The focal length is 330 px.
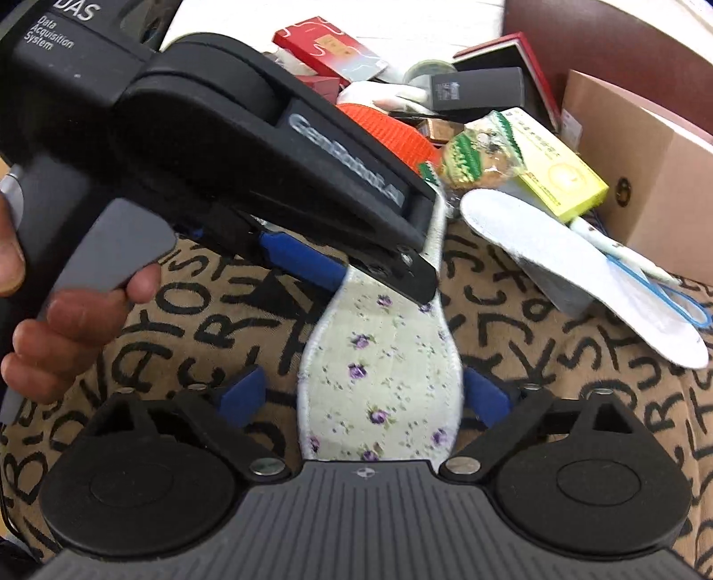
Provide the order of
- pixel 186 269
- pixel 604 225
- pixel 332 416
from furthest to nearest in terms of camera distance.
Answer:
pixel 604 225, pixel 186 269, pixel 332 416

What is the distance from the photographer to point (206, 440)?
0.063 m

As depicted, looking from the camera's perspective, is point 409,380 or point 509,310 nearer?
point 409,380

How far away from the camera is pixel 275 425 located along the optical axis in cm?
12.8

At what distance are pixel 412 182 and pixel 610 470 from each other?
0.256 feet

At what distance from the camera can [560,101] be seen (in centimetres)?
36.0

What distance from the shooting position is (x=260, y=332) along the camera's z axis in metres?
0.169

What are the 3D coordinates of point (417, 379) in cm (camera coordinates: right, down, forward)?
(1.9, 3.4, 12.3)

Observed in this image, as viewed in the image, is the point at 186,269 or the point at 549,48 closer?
the point at 186,269

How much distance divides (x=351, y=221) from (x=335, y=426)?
0.077m

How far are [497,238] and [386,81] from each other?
352mm

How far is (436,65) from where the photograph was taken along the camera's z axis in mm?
375

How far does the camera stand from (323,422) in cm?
11.5

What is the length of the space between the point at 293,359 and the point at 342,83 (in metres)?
0.344

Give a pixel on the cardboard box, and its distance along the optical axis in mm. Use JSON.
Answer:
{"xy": [642, 179], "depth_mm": 181}

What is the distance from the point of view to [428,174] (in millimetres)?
224

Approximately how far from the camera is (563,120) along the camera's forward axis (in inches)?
13.63

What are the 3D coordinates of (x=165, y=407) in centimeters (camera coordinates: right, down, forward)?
(-5.3, 3.2, 7.3)
